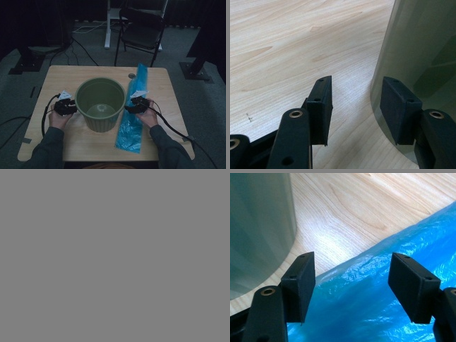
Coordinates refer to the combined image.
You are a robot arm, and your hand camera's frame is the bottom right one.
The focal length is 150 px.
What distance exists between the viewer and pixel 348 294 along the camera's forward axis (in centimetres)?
13.3

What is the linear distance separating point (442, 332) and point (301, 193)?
199 millimetres

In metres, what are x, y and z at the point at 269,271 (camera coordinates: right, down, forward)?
(-0.069, 0.013, 0.141)

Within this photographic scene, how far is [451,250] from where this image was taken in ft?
0.50

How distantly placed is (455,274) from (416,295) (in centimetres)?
10.8

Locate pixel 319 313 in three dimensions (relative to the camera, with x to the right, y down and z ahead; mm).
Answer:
(-20, 47, 127)

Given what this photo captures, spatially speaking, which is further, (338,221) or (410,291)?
(338,221)

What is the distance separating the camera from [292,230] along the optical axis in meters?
0.15

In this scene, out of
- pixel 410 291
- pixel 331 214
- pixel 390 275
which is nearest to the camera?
pixel 410 291

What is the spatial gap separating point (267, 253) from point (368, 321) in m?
0.10

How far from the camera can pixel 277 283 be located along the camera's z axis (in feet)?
0.48

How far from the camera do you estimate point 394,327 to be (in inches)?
5.16

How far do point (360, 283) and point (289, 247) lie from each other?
0.08m

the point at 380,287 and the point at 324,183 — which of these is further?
the point at 324,183

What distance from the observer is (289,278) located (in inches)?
2.67

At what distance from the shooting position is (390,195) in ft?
0.68

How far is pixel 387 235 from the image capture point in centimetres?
17.8
